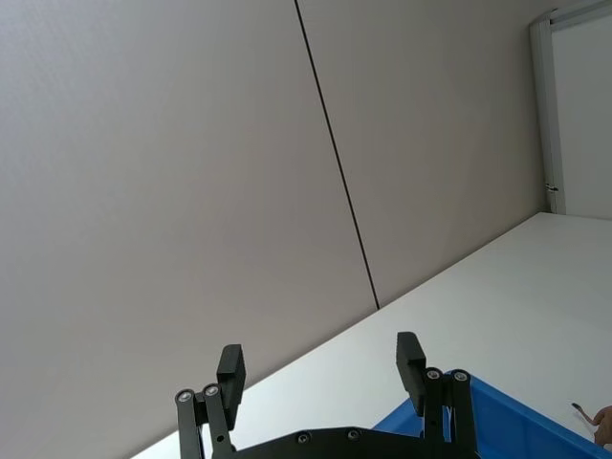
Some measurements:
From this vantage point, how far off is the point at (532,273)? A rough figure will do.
0.57m.

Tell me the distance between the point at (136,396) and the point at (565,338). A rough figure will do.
0.52m.

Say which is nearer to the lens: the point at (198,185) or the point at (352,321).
The point at (198,185).

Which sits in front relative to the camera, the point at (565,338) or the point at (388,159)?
The point at (565,338).

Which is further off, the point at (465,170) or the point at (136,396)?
The point at (465,170).

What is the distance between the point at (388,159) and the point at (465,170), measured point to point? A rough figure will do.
0.17m.

